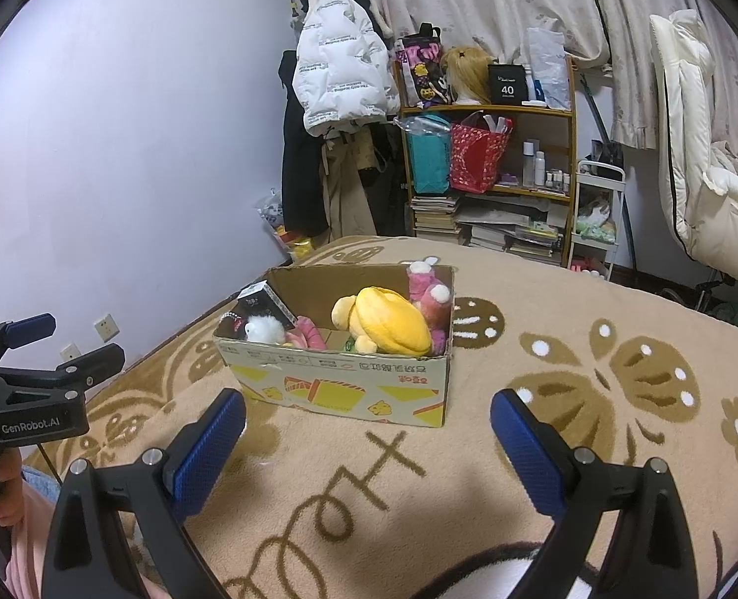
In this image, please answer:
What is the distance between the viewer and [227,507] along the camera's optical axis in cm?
23.0

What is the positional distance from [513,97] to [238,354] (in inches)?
45.36

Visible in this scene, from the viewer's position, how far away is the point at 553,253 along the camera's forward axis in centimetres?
108.1

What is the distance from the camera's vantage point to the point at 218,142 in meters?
1.061

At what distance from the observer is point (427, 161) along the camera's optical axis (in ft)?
3.552

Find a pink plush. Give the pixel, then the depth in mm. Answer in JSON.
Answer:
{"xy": [430, 293], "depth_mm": 295}

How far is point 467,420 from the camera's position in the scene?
0.295m

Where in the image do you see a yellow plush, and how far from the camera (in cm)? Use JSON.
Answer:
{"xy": [386, 320], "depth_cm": 26.2}

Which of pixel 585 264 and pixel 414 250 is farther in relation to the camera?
pixel 585 264

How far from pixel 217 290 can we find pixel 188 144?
0.669 meters

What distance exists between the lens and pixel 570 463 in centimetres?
6.1

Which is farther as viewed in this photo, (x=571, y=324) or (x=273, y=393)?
(x=571, y=324)

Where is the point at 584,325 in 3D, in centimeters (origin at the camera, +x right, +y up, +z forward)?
(32.1, -3.7, 37.1)

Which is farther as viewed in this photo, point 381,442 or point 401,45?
point 401,45

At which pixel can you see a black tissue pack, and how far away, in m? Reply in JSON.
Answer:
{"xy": [263, 299], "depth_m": 0.326}

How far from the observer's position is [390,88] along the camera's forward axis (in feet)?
3.068

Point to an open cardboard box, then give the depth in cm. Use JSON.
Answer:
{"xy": [339, 387], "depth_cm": 28.5}

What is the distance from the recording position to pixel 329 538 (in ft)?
0.678

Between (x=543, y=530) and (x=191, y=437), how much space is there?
0.279 m

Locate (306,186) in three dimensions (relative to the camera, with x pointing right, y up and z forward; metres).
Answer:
(-0.256, 0.467, 1.180)

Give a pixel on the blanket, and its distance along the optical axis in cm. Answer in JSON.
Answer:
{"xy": [591, 422], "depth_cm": 24.9}

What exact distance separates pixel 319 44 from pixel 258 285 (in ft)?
3.255

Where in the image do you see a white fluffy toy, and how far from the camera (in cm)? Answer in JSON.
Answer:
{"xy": [266, 329], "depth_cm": 30.5}
